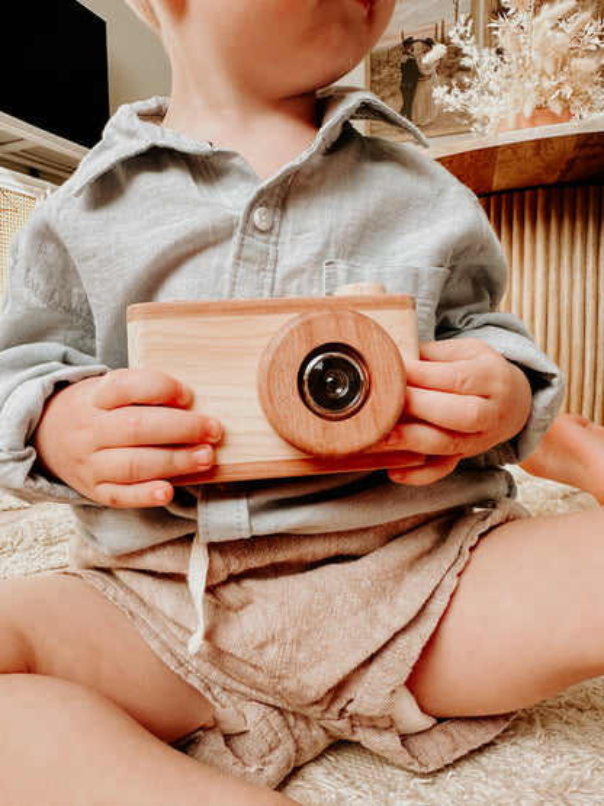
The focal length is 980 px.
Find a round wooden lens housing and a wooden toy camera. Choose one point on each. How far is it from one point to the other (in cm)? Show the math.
Round wooden lens housing: pixel (331, 382), depth ≈ 43.4 cm
Wooden toy camera: pixel (288, 376), depth ≈ 43.1 cm
Difference across the image ≈ 1.9 cm
Depth difference = 43.4 - 43.1 = 0.3 cm
Straight-line distance = √(difference across the image² + depth difference²) = √(1.9² + 0.3²) = 1.9 cm
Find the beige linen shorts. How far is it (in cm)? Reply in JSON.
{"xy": [307, 636], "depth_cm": 50.2}
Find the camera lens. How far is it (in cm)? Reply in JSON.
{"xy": [333, 381], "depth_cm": 43.4}
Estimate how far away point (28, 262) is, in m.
0.56
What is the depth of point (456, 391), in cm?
47.7
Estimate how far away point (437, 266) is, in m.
0.56
